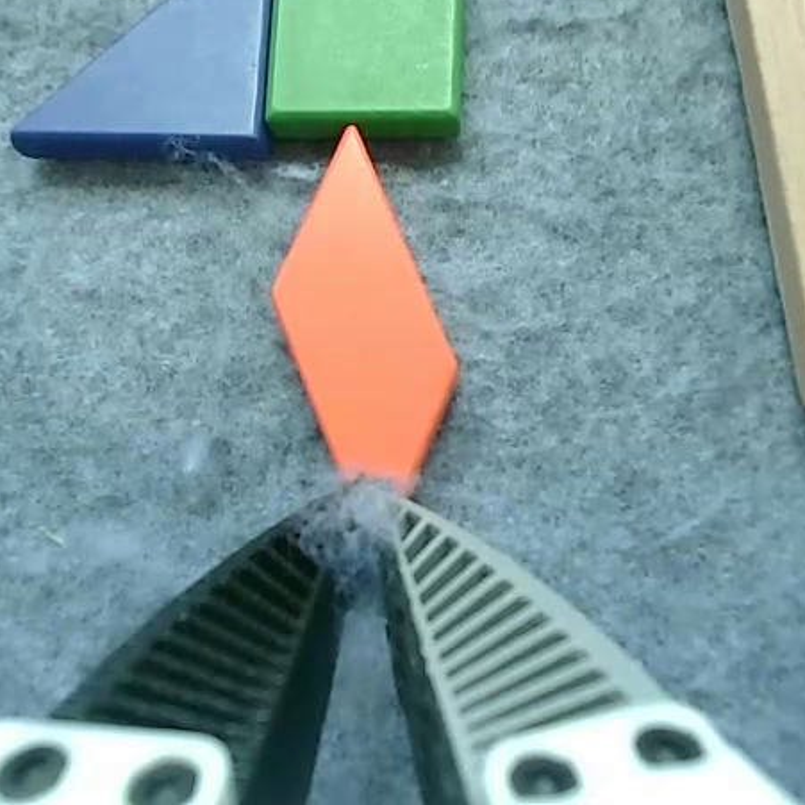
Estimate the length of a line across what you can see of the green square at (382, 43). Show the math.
Real span ≈ 3.4 cm
Edges: (270, 43), (463, 43)
Span in the image = 463 - 270 = 193 px
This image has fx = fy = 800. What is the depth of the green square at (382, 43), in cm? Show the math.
Distance from the camera = focal length × real span / span in the image = 800 × 3.4 / 193 = 14.1 cm
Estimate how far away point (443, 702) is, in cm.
8.4
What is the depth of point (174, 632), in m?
0.094
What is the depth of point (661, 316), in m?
0.140
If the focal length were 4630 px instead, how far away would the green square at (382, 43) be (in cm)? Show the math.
Distance from the camera = focal length × real span / span in the image = 4630 × 3.4 / 193 = 81.6 cm
